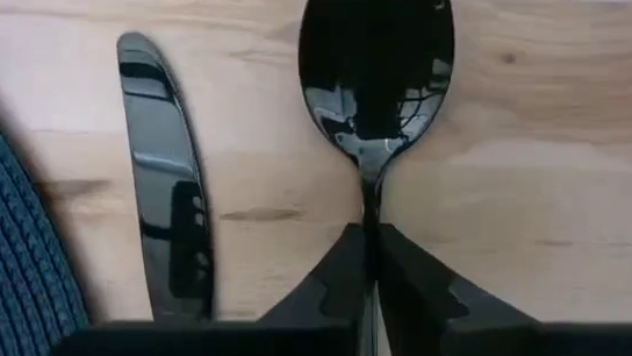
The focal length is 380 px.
What is the Euclidean distance between pixel column 569, row 4 and pixel column 516, row 146? (in centimeters) Answer in a sentence.
The straight-line distance between pixel column 569, row 4 and pixel column 516, row 146 is 3.9 centimeters.
Which one is more distant from the lens: pixel column 461, row 300 or pixel column 569, row 4? Answer in a sentence.
Of pixel column 461, row 300 and pixel column 569, row 4, the more remote from the camera is pixel column 569, row 4.
Tell me how much more distant pixel column 530, row 194 is than pixel column 335, row 304. (in centimeters) Answer in a sentence.
Subtracting the depth of pixel column 335, row 304 from that of pixel column 530, row 194 gives 4.1 centimeters.
Does pixel column 238, row 279 lie beyond 16 centimeters of the camera? (Y/N)
N.
Camera distance of pixel column 383, row 191? (in centimeters) Answer in a sentence.
The picture puts pixel column 383, row 191 at a depth of 10.2 centimeters.
